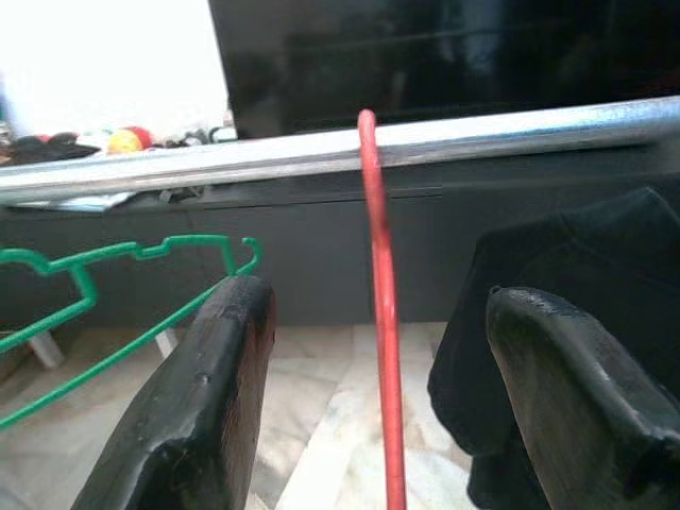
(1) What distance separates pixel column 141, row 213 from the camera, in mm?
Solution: 902 mm
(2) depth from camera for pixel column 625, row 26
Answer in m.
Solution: 0.879 m
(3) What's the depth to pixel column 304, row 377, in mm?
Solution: 1150 mm
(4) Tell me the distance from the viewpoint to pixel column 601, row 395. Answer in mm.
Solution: 63 mm
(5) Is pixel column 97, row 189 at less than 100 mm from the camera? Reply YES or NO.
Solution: NO
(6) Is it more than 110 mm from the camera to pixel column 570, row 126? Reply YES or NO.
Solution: YES
